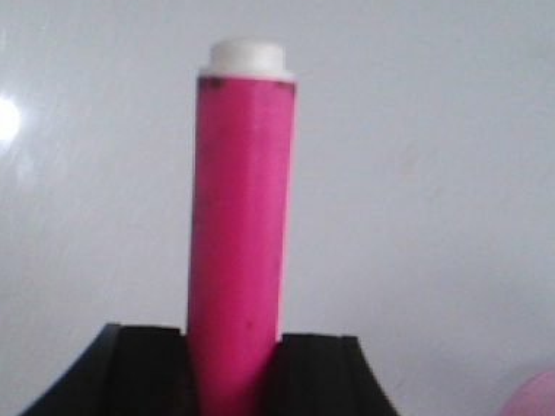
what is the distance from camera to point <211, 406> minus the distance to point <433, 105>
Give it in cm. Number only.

-17.7

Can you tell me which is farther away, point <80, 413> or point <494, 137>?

point <494, 137>

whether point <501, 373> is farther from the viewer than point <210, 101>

Yep

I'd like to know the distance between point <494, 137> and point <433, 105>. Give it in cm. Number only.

2.6

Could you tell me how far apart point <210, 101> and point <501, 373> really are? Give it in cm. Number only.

19.6

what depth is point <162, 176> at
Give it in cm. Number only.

25.9

